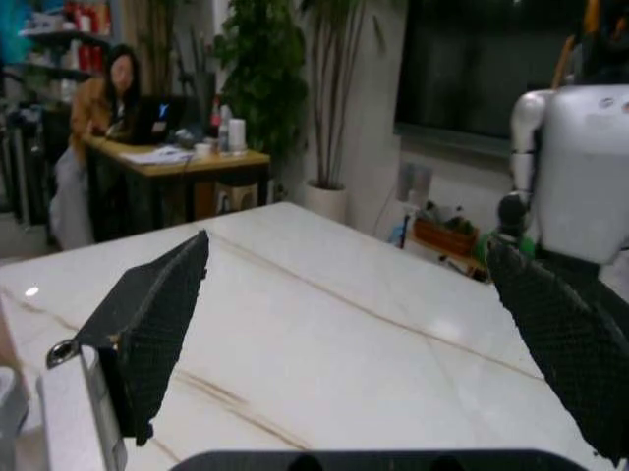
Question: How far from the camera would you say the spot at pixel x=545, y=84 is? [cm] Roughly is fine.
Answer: The depth is 172 cm.

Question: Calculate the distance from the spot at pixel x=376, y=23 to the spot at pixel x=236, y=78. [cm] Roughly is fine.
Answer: Just about 112 cm.

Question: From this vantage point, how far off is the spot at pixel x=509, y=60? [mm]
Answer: I'd estimate 1804 mm.

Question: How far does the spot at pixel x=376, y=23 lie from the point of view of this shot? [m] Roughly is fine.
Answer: Depth: 2.29 m.

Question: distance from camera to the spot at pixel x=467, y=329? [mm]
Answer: 598 mm or so.

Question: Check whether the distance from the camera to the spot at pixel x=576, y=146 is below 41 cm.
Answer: No

